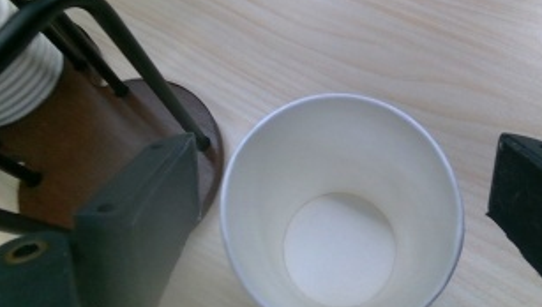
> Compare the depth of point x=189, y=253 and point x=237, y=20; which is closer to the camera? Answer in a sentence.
Out of point x=189, y=253 and point x=237, y=20, closest to the camera is point x=189, y=253.
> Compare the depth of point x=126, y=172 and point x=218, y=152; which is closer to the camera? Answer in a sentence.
Out of point x=126, y=172 and point x=218, y=152, closest to the camera is point x=126, y=172.
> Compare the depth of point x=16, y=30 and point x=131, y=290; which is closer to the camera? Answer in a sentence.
Out of point x=16, y=30 and point x=131, y=290, closest to the camera is point x=131, y=290.
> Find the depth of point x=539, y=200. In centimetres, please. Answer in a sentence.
Seen from the camera, point x=539, y=200 lies at a depth of 7.5 centimeters.
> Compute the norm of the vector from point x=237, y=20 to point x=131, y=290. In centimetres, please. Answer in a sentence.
The actual distance between point x=237, y=20 and point x=131, y=290 is close to 21.6 centimeters.
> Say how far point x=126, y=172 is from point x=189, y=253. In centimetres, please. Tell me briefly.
Straight-line distance, point x=126, y=172 to point x=189, y=253: 12.3 centimeters.
